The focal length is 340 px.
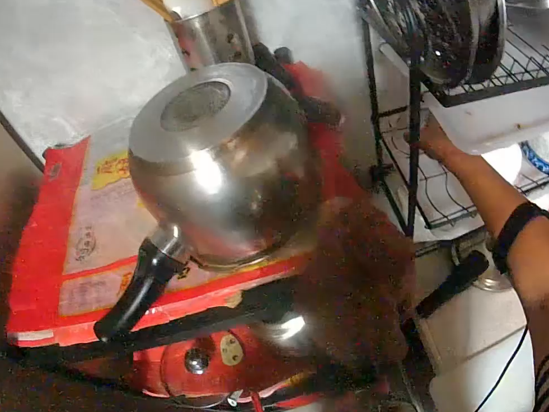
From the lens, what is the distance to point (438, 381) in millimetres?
521

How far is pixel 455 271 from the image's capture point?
0.627 meters

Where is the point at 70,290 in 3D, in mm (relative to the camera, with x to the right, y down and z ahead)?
(-256, 103, 363)

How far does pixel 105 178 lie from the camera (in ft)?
1.542

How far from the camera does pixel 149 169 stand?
0.281 metres

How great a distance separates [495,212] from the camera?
32.2 centimetres

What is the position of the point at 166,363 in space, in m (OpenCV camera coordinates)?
(-0.220, 0.305, 0.601)

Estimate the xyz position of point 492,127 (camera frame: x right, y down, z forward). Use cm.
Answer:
(23.5, -8.6, 31.2)

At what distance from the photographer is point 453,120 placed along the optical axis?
317 mm

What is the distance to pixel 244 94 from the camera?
279mm

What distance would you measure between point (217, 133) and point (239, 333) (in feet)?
1.615

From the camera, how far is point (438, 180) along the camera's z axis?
50.8cm

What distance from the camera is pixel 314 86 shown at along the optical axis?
0.566m
